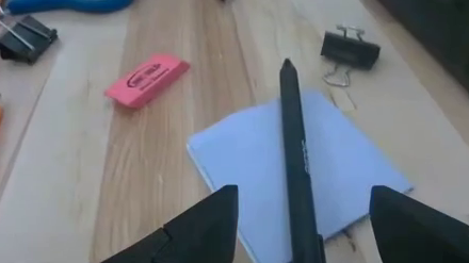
Q1. If a bug swapped left and right in a detector, which object would it wrongly call the left one, the pink eraser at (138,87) or the black clip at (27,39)?
A1. The pink eraser.

Q2. If an outpainting tool extended the scene outward past the pink eraser, away from the black clip, which border would grow, left or right?
A2. Right.

